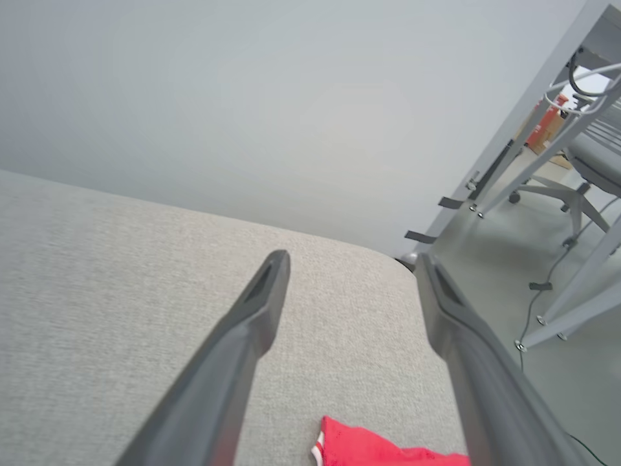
The point at <356, 52> and the point at <11, 425>: which is further from the camera? Answer in a sentence. Answer: The point at <356, 52> is farther.
Guess how far the point at <81, 161> is from the lens. Use meters. Tell me briefly. Answer: Looks like 0.54 m.
How far back from the lens is the point at <210, 389>? Use meters. Tell me briefly. Answer: Roughly 0.07 m from the viewpoint.
Depth reading at the point at <87, 221>? Use meters. Answer in a sentence. Answer: It's 0.32 m away.
For this image, determine the depth of the point at <400, 140>. Use meters. Answer in a sentence. Answer: Its depth is about 0.50 m.
How far off is the point at <458, 99> from whoever took this picture? Use meters. Answer in a sentence. Answer: I'd estimate 0.45 m.
